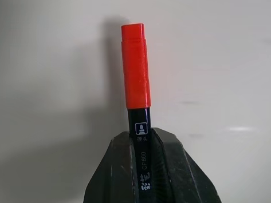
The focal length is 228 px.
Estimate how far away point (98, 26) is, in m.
0.104
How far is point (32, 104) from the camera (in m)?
0.111
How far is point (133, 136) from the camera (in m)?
0.096
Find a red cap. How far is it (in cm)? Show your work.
Location: (136, 64)
Edge pixels: (131, 23), (139, 108)
Span in the image = √((139 − 131)² + (108 − 23)²) = 85 px
True span ≈ 3.4 cm
Distance from the camera = focal length × true span ÷ span in the image = 228 × 3.4 ÷ 85 = 9.1 cm
